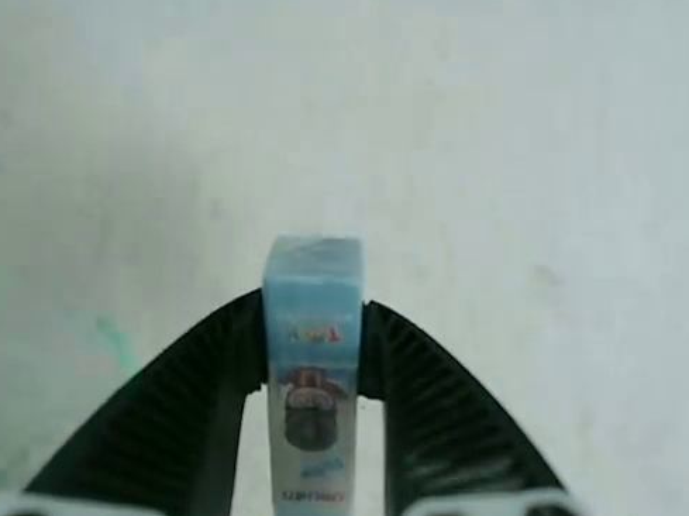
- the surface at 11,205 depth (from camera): 23.2 cm
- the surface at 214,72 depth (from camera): 24.9 cm
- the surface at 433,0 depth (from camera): 26.3 cm
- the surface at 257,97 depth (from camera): 24.8 cm
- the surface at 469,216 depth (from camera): 24.2 cm
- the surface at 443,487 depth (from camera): 8.7 cm
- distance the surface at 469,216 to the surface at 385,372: 14.0 cm
